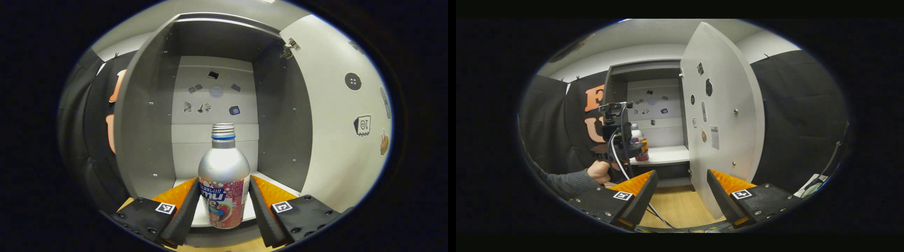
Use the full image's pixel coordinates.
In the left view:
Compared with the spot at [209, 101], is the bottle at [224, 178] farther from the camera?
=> No
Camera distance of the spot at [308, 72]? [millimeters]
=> About 187 mm from the camera.
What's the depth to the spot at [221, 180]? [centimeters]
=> Somewhere near 9.8 cm.
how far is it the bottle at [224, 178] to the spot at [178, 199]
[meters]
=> Around 0.054 m, point to point.
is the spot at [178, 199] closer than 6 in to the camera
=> Yes
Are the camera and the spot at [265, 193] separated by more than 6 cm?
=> Yes
